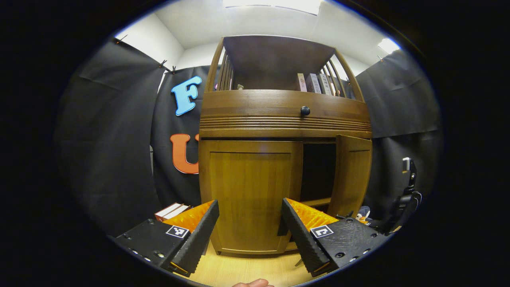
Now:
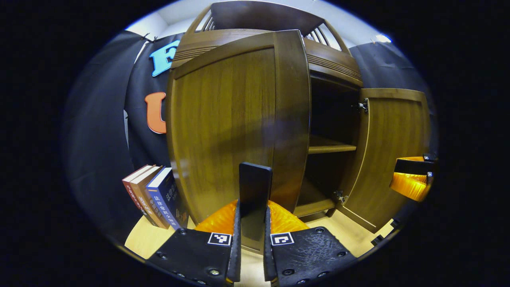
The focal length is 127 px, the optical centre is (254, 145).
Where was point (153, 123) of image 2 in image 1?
[179, 163]
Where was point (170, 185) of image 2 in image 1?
hidden
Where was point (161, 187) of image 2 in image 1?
hidden
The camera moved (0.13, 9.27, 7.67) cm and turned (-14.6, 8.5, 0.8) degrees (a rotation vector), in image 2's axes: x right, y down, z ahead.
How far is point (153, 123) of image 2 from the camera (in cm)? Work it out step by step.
Same point in image 1: (179, 163)
Lens distortion: too large to triangulate
Depth by eye ≈ 53.1 cm
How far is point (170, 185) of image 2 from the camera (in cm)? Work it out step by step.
Same point in image 1: hidden, so can't triangulate
Depth by eye ≈ 32.6 cm
